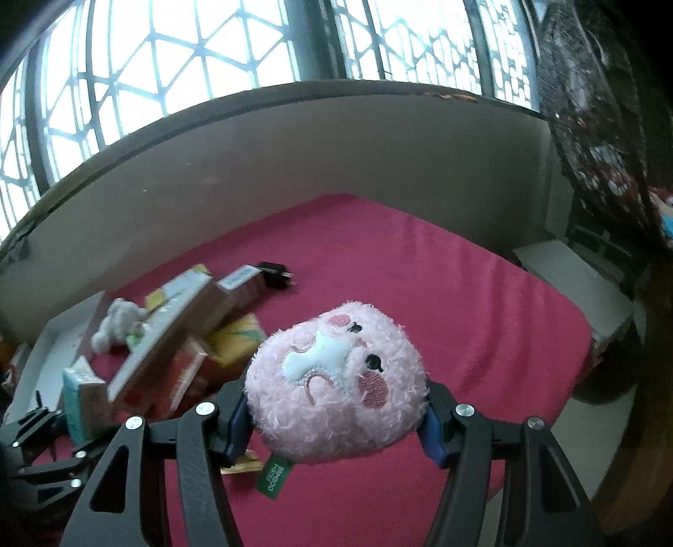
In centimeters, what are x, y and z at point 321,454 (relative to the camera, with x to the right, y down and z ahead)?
(-0.4, 5.3, 7.2)

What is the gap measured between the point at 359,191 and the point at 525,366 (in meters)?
0.590

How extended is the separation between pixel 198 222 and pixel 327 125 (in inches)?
14.84

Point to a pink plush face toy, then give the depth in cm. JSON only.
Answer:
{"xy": [337, 379], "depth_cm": 7.9}

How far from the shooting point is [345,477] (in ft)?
0.513

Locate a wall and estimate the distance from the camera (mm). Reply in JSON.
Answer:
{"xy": [295, 160], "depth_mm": 543}

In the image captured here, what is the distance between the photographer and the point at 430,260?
34.1cm

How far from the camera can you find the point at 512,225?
1156 millimetres

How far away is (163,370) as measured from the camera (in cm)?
21.8

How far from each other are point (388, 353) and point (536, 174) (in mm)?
1738

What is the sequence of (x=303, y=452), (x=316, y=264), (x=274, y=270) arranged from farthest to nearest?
(x=316, y=264) > (x=274, y=270) > (x=303, y=452)

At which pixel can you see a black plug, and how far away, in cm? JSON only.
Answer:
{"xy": [276, 269], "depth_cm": 34.0}

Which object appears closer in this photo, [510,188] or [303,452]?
[303,452]

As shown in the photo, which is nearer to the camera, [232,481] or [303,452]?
[303,452]

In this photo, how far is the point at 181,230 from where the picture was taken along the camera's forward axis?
49.9 centimetres

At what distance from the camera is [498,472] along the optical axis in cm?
12.9

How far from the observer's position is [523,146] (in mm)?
910

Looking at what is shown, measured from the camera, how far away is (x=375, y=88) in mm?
563

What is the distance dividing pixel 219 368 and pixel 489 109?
1195 millimetres

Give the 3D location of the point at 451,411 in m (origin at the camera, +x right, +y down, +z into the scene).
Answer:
(0.041, 0.042, 0.076)
